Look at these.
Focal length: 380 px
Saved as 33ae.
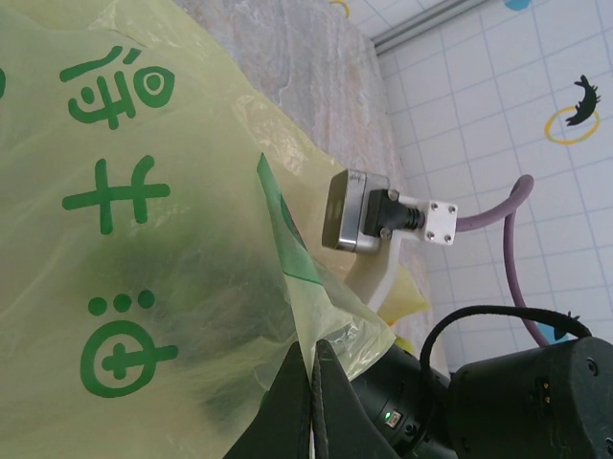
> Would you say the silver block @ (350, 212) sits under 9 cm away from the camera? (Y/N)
N
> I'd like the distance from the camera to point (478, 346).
76.2 cm
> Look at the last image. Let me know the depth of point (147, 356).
15.7 cm
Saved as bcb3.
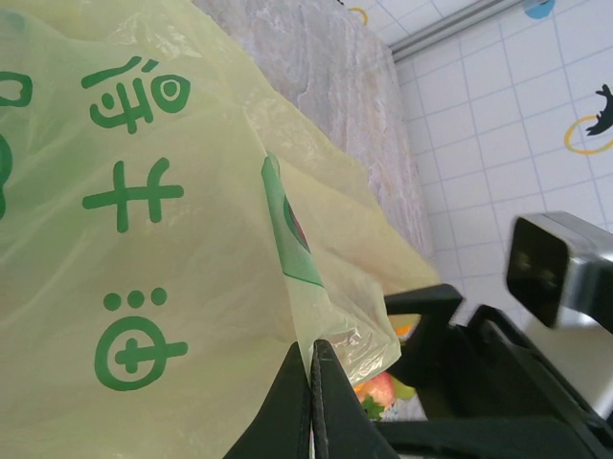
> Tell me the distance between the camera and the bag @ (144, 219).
19.8 cm
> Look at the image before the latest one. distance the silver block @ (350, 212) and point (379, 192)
1.7 cm
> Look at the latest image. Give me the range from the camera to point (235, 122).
22.0 cm
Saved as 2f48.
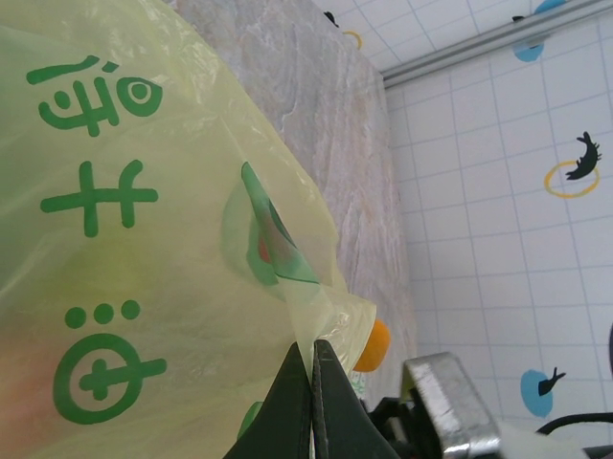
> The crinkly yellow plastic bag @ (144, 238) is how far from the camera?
20.9 cm
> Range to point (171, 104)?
23.7 cm
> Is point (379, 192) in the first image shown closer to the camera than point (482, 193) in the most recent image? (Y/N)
Y
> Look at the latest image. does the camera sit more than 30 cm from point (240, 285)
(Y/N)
N
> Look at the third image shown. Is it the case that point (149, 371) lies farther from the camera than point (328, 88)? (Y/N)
N
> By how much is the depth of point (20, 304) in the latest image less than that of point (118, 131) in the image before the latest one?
3.4 cm
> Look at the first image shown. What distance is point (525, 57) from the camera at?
68.5 cm
